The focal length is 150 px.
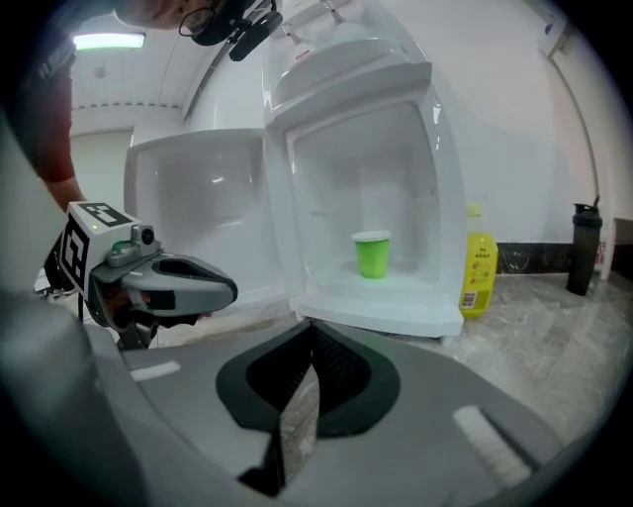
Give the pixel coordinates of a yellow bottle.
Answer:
(477, 262)

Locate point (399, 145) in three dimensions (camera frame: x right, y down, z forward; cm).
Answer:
(18.1, -22.6, 25.8)

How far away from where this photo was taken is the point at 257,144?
238 millimetres

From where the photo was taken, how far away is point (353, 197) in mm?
352

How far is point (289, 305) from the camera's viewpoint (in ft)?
0.968

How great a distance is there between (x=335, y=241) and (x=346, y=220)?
6.6 cm

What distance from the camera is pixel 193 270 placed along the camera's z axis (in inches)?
5.09

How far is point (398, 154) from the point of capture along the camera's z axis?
271 mm

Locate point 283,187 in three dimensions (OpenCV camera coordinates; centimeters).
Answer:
(-5.8, -11.5, 26.1)

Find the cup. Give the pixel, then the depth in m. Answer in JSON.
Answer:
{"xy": [371, 254], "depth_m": 0.247}

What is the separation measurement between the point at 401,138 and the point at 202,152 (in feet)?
1.257

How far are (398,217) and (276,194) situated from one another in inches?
10.38

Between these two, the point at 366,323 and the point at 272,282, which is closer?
the point at 366,323

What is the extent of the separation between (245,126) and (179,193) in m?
0.173

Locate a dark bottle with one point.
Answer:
[585, 249]

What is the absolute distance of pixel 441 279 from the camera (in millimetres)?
171

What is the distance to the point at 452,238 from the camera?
6.03 inches

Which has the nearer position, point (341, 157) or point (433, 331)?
point (433, 331)

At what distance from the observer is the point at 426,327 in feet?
0.527
